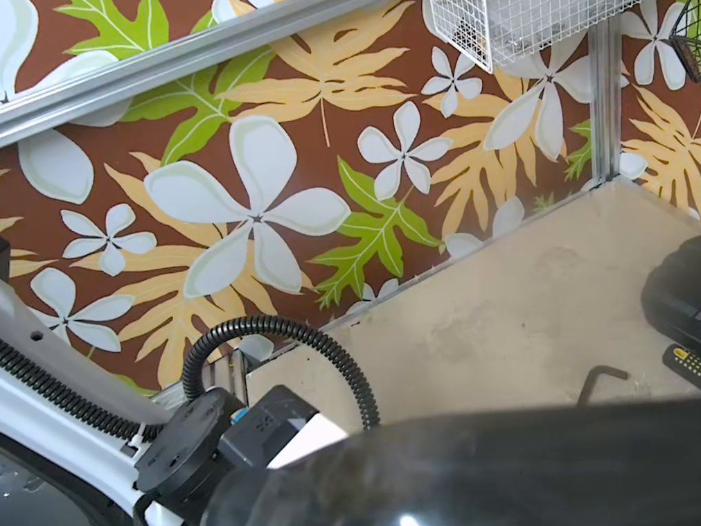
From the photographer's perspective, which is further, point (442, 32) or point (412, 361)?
point (412, 361)

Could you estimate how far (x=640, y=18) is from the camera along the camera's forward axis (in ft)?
2.033

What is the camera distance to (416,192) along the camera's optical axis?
75.5 cm

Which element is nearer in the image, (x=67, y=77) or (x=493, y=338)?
(x=67, y=77)

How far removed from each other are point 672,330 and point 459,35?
0.423m

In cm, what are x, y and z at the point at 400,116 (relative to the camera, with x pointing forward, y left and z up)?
(68.4, -7.8, 19.9)

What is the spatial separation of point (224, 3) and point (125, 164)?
0.213m

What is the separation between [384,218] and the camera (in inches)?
30.02

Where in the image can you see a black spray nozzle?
[508, 486]

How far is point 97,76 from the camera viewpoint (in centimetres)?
55.4

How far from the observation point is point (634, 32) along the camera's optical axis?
2.094 ft

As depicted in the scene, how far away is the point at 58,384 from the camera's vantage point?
1.039 ft

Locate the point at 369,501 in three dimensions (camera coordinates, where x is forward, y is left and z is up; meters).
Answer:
(0.058, -0.003, -0.027)

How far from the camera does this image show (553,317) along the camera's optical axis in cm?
61.1

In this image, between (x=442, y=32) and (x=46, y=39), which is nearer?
(x=46, y=39)

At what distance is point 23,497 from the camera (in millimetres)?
752

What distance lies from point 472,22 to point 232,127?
321 millimetres

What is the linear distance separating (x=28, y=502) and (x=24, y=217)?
0.375 metres
